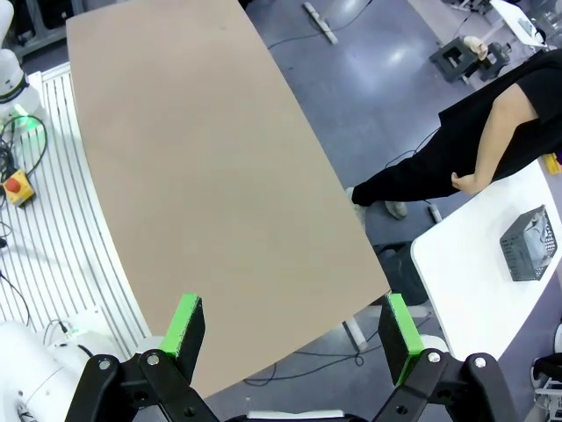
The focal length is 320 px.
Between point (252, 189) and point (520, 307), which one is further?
point (520, 307)

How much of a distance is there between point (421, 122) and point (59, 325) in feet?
8.64

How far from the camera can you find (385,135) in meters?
2.17

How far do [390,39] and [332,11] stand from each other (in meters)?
0.61

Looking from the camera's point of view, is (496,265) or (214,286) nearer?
(214,286)

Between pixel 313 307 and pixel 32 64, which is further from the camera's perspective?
pixel 32 64

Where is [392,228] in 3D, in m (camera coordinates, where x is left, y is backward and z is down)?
(-0.715, -1.989, 0.073)

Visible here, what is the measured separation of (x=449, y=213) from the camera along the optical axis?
2210 millimetres

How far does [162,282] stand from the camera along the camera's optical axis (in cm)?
66.4

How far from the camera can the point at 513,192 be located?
1162mm

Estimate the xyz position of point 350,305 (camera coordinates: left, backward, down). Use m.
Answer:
(-0.177, -0.787, 0.229)

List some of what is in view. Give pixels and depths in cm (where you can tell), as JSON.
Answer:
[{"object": "dark mesh basket", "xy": [529, 245]}, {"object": "white table", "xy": [474, 281], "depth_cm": 95.8}]

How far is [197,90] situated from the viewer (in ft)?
2.64

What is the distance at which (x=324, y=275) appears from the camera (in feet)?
2.58

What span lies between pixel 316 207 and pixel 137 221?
1.473 feet

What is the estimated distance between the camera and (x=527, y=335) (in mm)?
2222

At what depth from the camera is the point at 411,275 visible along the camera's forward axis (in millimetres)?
1423

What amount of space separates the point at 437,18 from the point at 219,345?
168.07 inches
